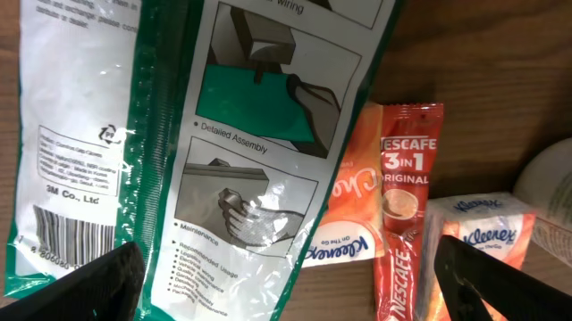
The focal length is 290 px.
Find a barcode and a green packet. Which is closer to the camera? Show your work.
Barcode: at (76, 240), depth: about 12.9 cm
Green packet: at (193, 97), depth: about 10.3 cm
Comparison: 10.3 < 12.9
Closer to the camera: green packet
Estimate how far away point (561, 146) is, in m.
0.151
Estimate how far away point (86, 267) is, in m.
0.074
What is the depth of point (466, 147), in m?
0.156
